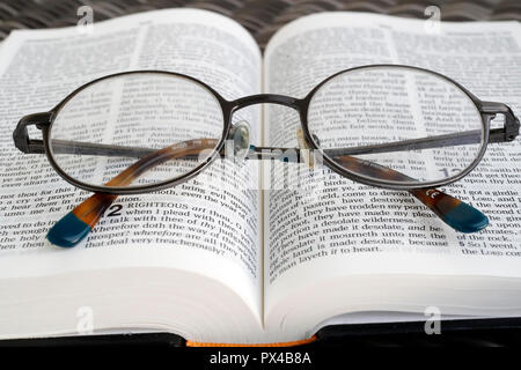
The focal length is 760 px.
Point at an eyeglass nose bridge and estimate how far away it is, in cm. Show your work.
Pixel: (266, 101)
Edge pixels: (229, 102), (302, 101)
Span in pixels = √((302 - 229)² + (102 - 101)²) = 73 px
True span ≈ 2.1 cm
Depth = focal length · true span / span in pixels = 760 · 2.1 / 73 = 21.9 cm
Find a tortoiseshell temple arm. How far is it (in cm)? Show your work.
Pixel: (103, 201)
Edge pixels: (49, 241), (214, 139)
Span in pixels = √((214 - 49)² + (241 - 139)²) = 194 px
True span ≈ 5.0 cm
Depth = focal length · true span / span in pixels = 760 · 5.0 / 194 = 19.6 cm
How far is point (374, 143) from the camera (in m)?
0.220
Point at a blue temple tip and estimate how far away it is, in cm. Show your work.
Pixel: (68, 231)
Edge pixels: (48, 239), (87, 224)
Span in pixels = √((87 - 48)² + (239 - 224)²) = 42 px
True span ≈ 1.0 cm
Depth = focal length · true span / span in pixels = 760 · 1.0 / 42 = 18.1 cm
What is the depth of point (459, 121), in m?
0.224
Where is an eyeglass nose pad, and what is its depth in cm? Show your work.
Pixel: (240, 139)
Edge pixels: (241, 120), (242, 158)
Span in pixels = √((242 - 241)² + (158 - 120)²) = 38 px
True span ≈ 1.1 cm
Depth = focal length · true span / span in pixels = 760 · 1.1 / 38 = 22.0 cm
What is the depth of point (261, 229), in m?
0.208
